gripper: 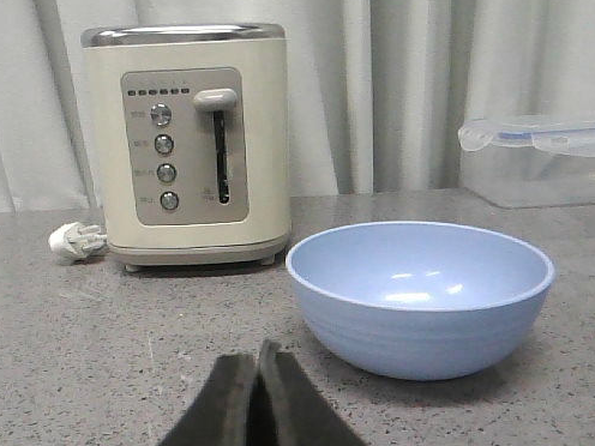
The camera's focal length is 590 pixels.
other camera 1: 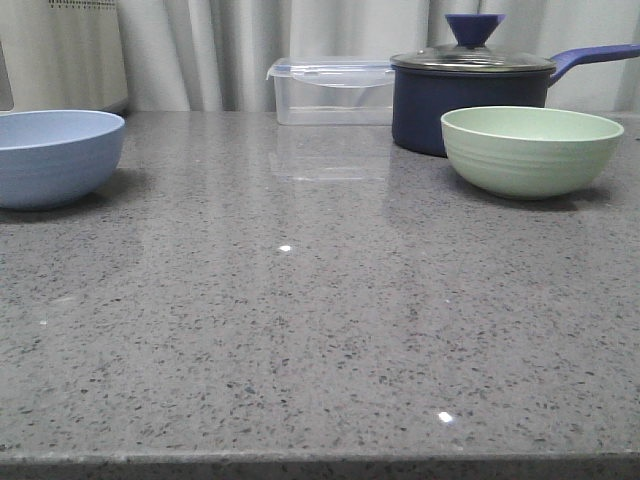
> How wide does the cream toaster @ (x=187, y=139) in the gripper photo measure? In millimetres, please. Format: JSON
{"estimate_mm": 141}
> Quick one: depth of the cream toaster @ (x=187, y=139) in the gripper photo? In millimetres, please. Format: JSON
{"estimate_mm": 416}
